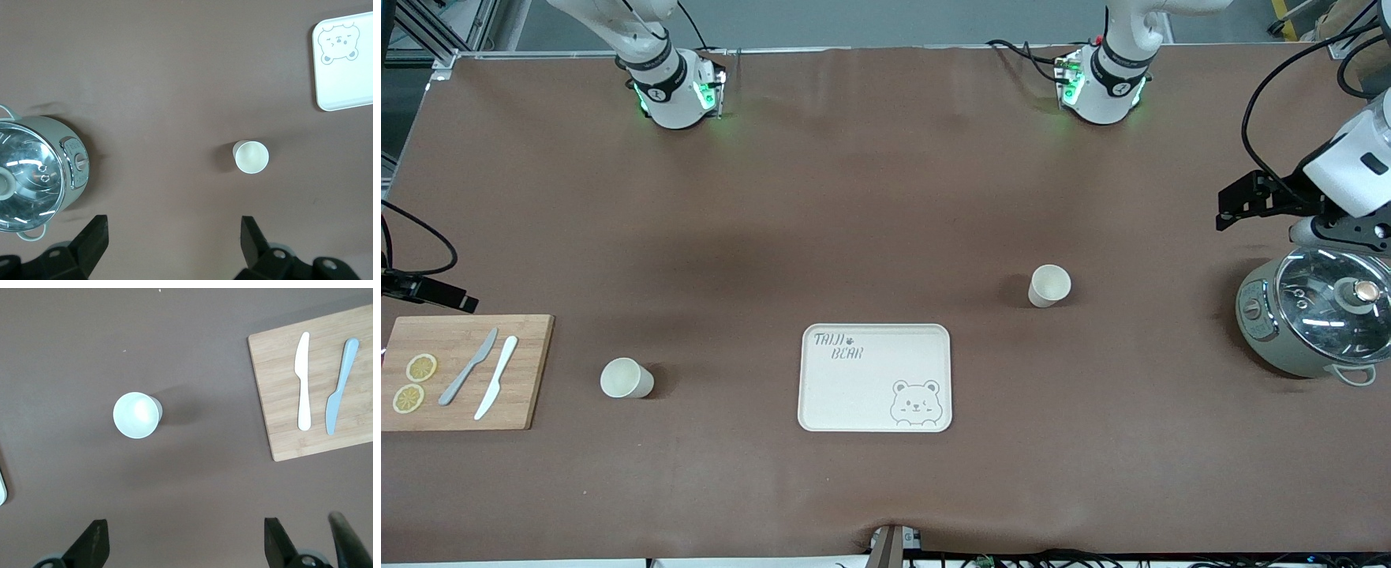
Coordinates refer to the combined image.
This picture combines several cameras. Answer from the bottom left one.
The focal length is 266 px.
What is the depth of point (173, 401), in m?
0.503
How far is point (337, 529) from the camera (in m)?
0.119
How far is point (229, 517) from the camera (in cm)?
53.3
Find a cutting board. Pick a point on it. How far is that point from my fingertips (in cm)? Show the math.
Where the fingertips would meet: pixel (186, 522), depth ≈ 16.4 cm
Cutting board: pixel (320, 398), depth ≈ 47.4 cm
Ahead = object depth - fingertip depth = 47.4 - 16.4 = 31.0 cm
Right of the fingertips ≈ 22.0 cm
Down from the fingertips ≈ -11.0 cm
Straight-line distance = √(ahead² + right² + down²) = √(31.0² + 22.0² + (-11.0)²) = 39.6 cm
